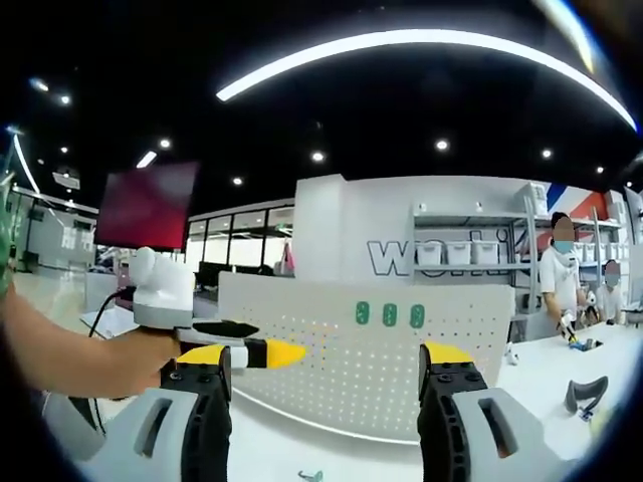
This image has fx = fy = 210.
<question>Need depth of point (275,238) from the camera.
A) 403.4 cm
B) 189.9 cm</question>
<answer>A)</answer>
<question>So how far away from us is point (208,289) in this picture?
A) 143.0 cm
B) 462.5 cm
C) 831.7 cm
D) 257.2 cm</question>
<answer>D)</answer>
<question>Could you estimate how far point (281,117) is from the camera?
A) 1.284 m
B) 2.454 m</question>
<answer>B)</answer>
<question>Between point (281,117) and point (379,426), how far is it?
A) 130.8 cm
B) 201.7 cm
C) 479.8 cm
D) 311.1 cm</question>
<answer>D)</answer>
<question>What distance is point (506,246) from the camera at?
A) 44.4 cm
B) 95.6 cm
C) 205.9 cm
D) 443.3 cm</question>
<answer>C)</answer>
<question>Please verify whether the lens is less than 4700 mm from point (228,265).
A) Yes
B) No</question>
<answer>A)</answer>
